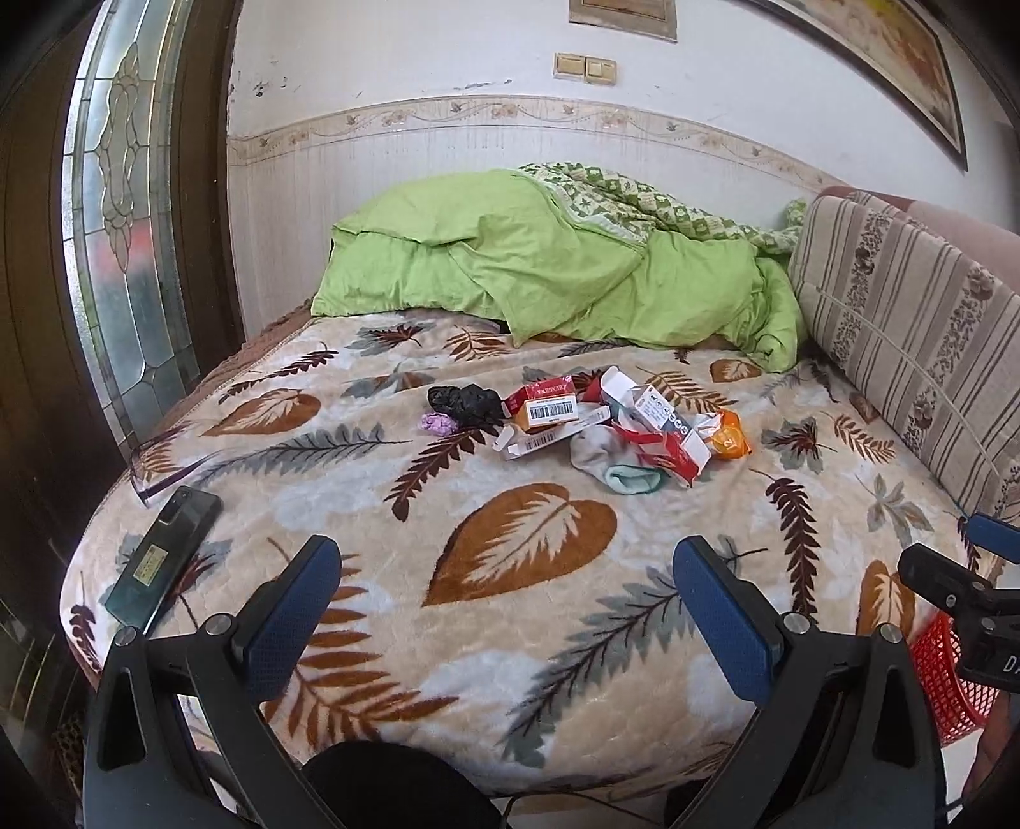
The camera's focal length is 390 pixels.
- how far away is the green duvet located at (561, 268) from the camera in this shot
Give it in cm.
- 69.0 cm.
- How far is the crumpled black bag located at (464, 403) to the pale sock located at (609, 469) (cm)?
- 16.9 cm.
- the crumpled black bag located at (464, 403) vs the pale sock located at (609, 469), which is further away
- The crumpled black bag.
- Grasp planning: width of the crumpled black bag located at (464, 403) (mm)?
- 51 mm.
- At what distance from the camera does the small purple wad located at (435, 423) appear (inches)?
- 16.7 in.
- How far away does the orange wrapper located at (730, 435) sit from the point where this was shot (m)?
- 0.381 m.
